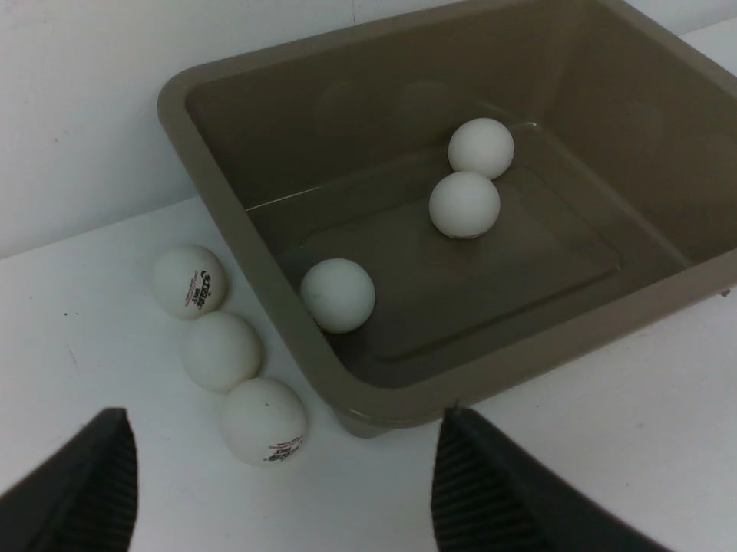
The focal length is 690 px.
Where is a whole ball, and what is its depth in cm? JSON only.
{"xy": [223, 346], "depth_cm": 32.4}
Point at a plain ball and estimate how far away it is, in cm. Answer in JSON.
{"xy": [482, 142], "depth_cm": 41.5}
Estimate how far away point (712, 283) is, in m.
0.288
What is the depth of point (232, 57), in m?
0.364
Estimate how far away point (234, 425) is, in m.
0.306
